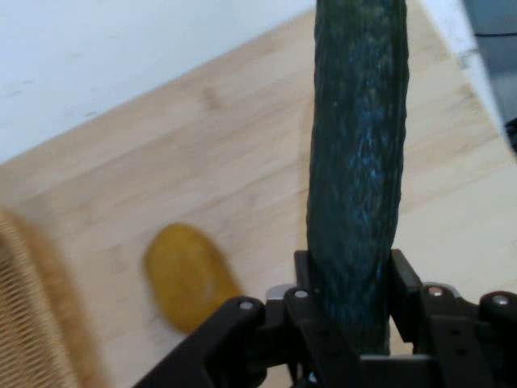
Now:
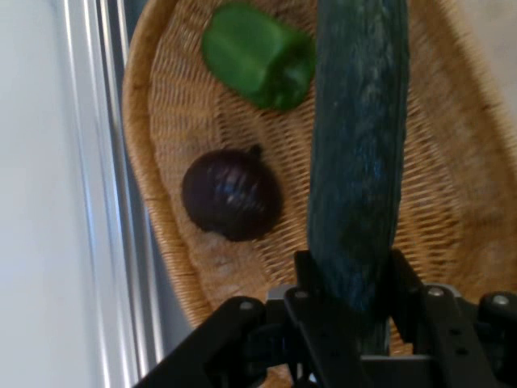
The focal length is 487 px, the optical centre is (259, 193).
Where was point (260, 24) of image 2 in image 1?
out of view
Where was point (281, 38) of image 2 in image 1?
out of view
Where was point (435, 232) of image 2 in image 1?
out of view
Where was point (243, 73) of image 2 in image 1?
out of view
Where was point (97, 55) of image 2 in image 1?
out of view
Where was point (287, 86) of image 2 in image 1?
out of view
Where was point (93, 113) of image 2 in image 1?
out of view
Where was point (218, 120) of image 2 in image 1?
out of view
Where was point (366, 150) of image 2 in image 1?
moved
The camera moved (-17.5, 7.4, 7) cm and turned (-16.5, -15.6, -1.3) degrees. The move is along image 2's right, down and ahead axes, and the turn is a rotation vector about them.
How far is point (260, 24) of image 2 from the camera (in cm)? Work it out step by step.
In image 1: out of view, so can't triangulate
Depth: about 36.7 cm
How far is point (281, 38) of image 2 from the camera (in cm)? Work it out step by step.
In image 1: out of view, so can't triangulate
Depth: about 35.9 cm
